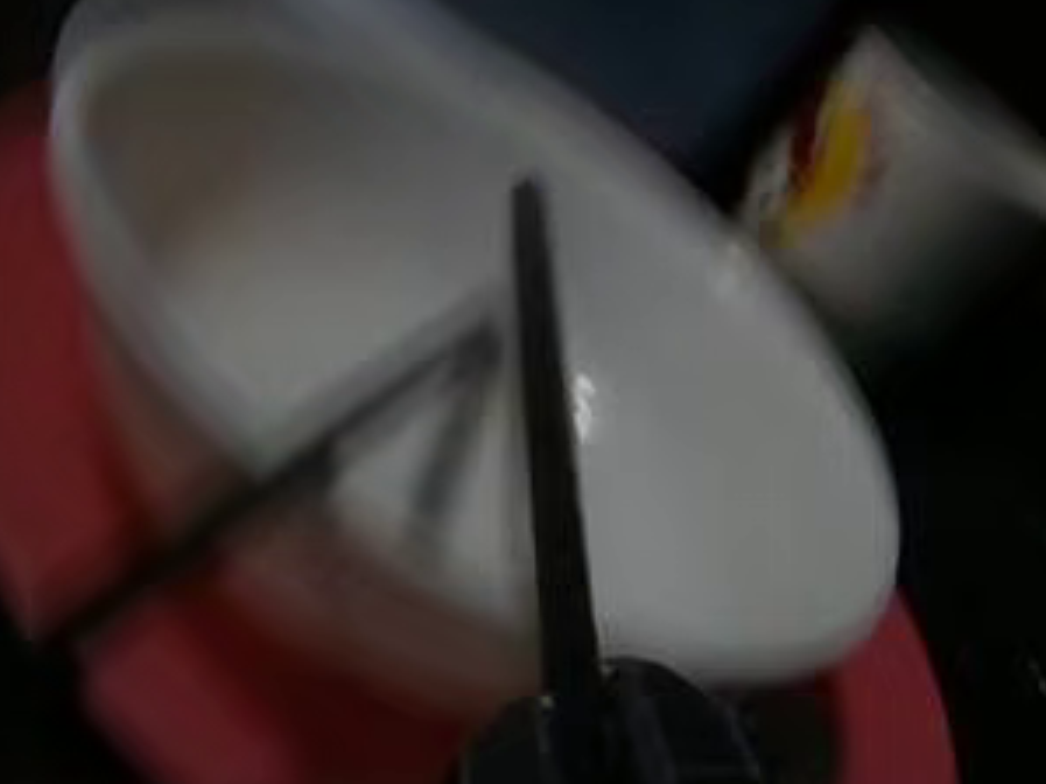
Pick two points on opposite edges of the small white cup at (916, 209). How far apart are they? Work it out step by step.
Actual size ≈ 7.5 cm
Edges: (823, 90), (974, 283)
Size in pixels = √((974 - 823)² + (283 - 90)²) = 245 px
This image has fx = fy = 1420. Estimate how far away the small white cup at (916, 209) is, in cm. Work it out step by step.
Distance from the camera = focal length × actual size / size in pixels = 1420 × 7.5 / 245 = 43.5 cm
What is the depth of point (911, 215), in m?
0.413
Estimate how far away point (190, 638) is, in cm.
18.9
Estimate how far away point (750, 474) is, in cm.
26.3
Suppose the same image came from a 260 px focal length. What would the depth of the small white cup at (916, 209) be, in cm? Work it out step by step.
Distance from the camera = focal length × actual size / size in pixels = 260 × 7.5 / 245 = 8.0 cm
